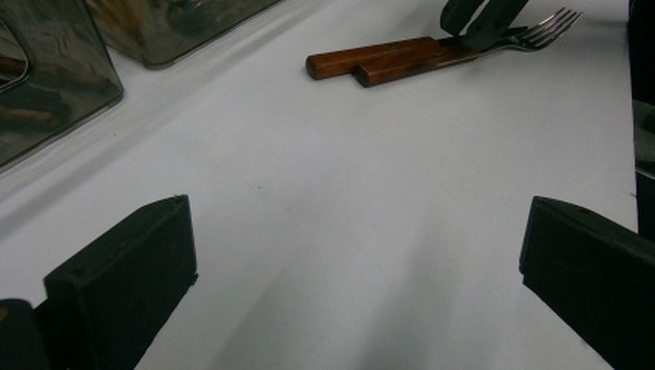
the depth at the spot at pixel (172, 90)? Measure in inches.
8 in
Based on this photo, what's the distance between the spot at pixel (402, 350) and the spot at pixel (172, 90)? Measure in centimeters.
18 cm
